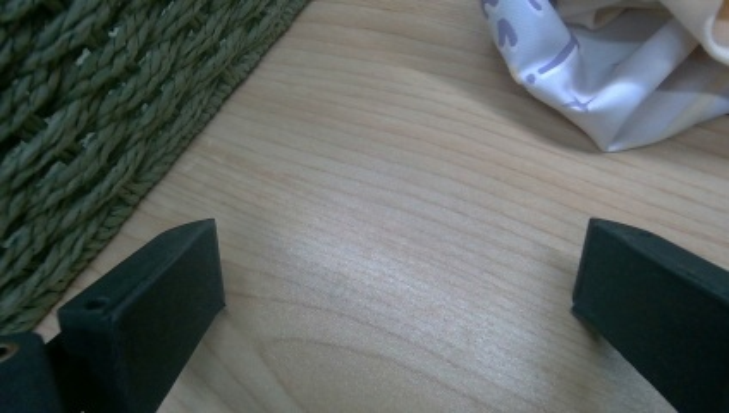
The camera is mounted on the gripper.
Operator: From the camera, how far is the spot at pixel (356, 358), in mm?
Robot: 95 millimetres.
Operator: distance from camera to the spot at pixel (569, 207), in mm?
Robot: 110 millimetres.
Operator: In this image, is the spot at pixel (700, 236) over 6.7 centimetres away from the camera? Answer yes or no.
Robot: Yes.
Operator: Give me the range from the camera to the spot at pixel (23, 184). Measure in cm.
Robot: 8.2 centimetres.
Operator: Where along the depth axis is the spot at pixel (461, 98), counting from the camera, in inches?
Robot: 5.1 inches.
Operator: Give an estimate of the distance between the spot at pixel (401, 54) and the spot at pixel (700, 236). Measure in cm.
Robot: 11.0 centimetres.
